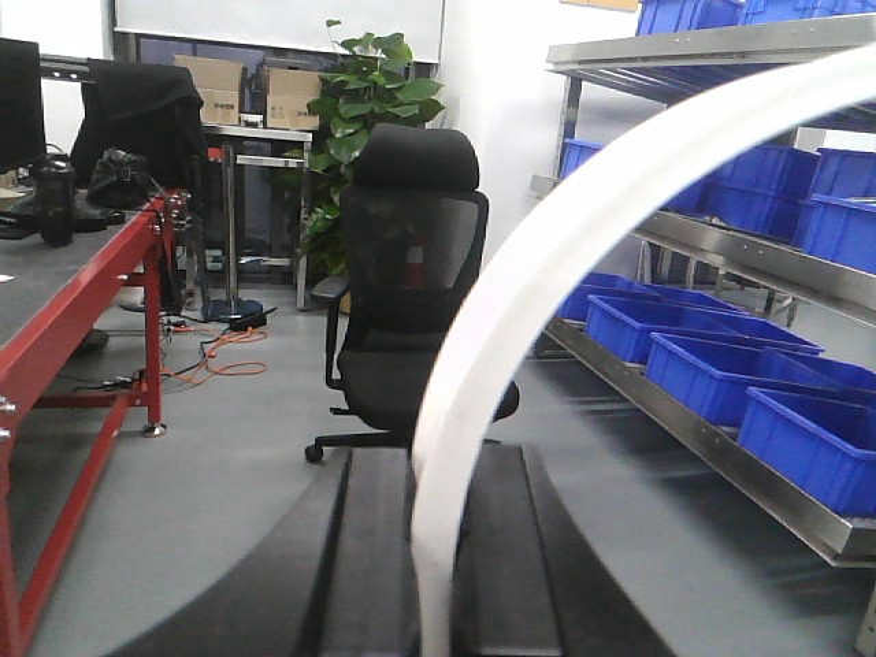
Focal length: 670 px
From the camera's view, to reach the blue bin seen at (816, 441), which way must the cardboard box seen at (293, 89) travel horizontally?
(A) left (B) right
B
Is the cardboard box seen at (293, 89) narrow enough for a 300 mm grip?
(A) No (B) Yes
B
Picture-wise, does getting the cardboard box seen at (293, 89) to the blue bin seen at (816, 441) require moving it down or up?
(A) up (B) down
B
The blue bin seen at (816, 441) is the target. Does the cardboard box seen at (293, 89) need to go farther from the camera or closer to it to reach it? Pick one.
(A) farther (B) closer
B
